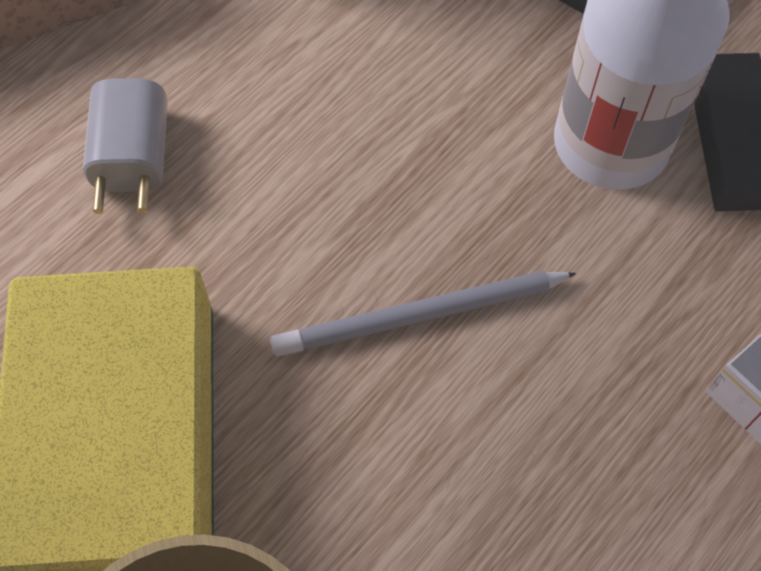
Taking depth into account, the block at (732,130) and the pen at (415,312) are 16.4 centimetres apart.
In camera coordinates, the charger at (125,139) has a depth of 46.6 centimetres.
distance from the spot at pixel (27,374) to the charger at (125,139) is roughly 11.6 centimetres
Depth-wise, of the spot at pixel (161,557) and the block at (732,130), the nearer is the spot at pixel (161,557).
Taking depth into account, the spot at pixel (280,16) and the spot at pixel (747,541) are 31.8 centimetres apart.
The distance between the lens and the spot at pixel (747,541) is 41.8 centimetres.
The z-distance from the camera to the pen at (415,312) is 45.0 centimetres.
The spot at pixel (27,374) appears at a camera distance of 40.5 centimetres.
